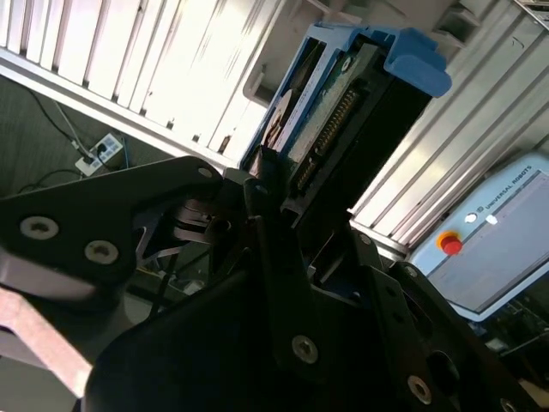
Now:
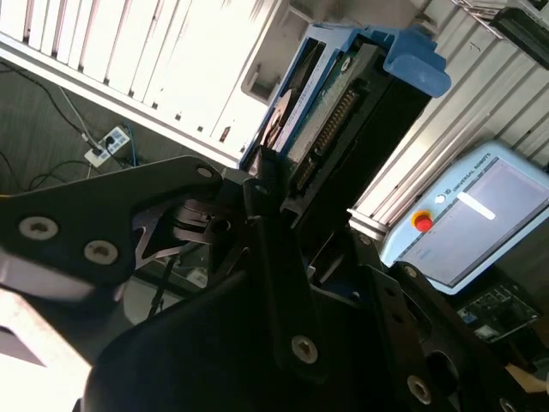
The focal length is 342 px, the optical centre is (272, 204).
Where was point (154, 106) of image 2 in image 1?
[142, 112]
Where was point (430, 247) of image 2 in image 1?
[456, 271]
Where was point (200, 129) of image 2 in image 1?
[195, 138]
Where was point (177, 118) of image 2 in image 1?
[169, 126]
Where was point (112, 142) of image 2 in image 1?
[104, 149]
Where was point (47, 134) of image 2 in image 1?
[35, 141]
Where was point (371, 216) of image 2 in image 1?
[389, 236]
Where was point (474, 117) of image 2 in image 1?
[512, 124]
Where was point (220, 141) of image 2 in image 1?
[219, 152]
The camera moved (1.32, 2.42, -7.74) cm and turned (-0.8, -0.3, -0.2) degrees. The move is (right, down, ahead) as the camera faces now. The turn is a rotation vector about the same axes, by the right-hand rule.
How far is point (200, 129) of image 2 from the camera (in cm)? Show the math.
Same point in image 1: (195, 138)
Lens distortion: small
Without the rotation = (195, 138) rotated by (0.8, 0.3, 0.2) degrees = (197, 133)
Parallax in y = 133 - 129 = 4 px, too small to triangulate
Estimated depth ≈ 57.5 cm
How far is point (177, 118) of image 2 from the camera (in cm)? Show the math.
Same point in image 1: (169, 126)
Lens distortion: small
Without the rotation = (169, 126) rotated by (0.8, 0.3, 0.2) degrees = (171, 121)
Parallax in x = 171 - 177 = -6 px, too small to triangulate
Estimated depth ≈ 56.4 cm
